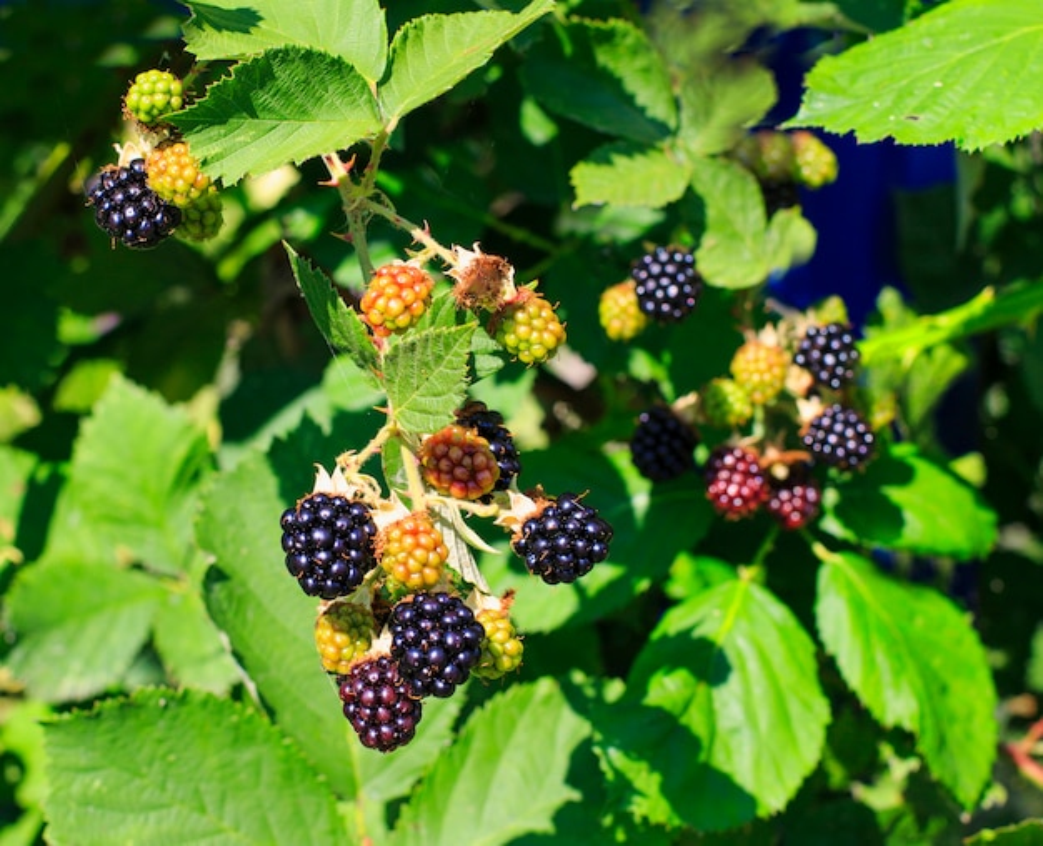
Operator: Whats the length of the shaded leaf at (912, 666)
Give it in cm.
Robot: 6.8 cm or so.
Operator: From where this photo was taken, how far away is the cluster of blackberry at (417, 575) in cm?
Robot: It's roughly 33.8 cm from the lens.
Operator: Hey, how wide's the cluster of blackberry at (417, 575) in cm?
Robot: About 5.4 cm, judging by the image.
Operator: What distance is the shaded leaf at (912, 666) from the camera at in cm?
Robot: Maybe 45.2 cm.
